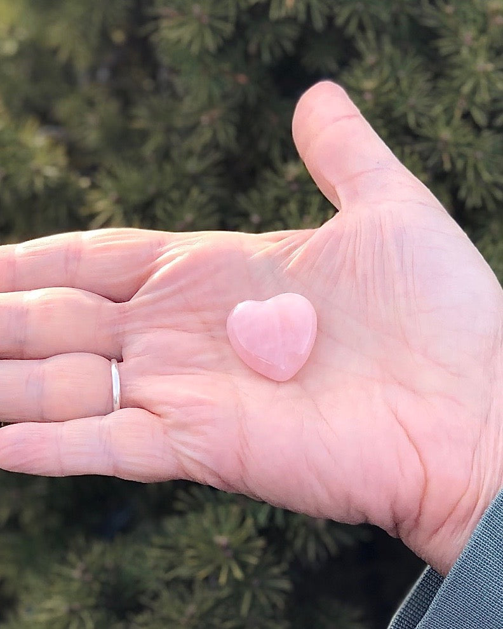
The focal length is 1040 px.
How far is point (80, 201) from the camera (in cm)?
38.5
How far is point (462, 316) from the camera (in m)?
0.31
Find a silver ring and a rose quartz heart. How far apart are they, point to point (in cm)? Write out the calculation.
Silver ring: at (115, 385), depth ≈ 30.7 cm
Rose quartz heart: at (274, 334), depth ≈ 31.2 cm
Offset in the image plane ≈ 4.9 cm
Depth offset = 31.2 - 30.7 = 0.5 cm
Distance = √(offset in the image plane² + depth offset²) = √(4.9² + 0.5²) = 4.9 cm
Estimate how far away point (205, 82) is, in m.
0.36
